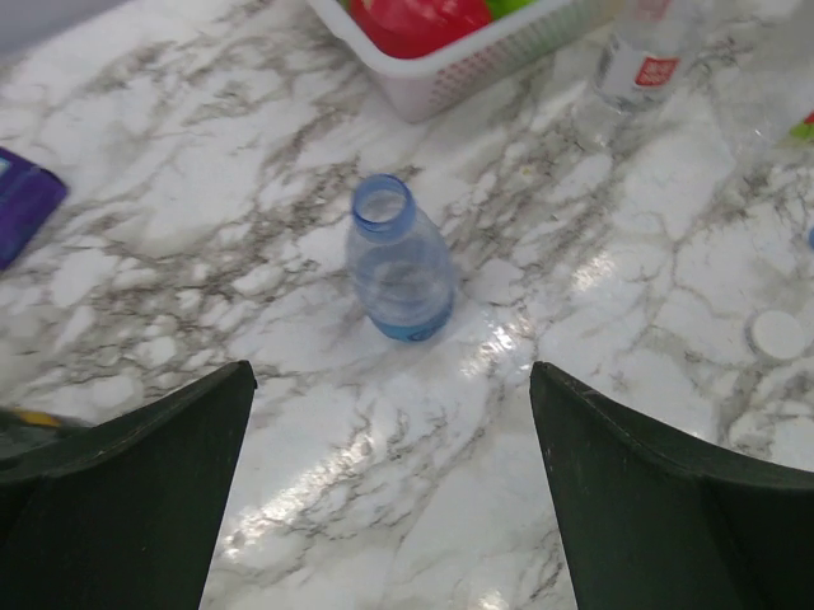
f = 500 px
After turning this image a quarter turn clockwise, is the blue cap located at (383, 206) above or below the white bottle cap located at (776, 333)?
Above.
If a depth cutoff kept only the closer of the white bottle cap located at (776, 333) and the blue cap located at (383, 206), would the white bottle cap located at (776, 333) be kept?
No.
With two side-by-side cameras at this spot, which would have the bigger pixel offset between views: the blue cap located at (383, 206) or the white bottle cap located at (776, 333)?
The blue cap.
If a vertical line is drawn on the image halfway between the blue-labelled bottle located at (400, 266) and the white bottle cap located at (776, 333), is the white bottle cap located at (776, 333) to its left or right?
Right.
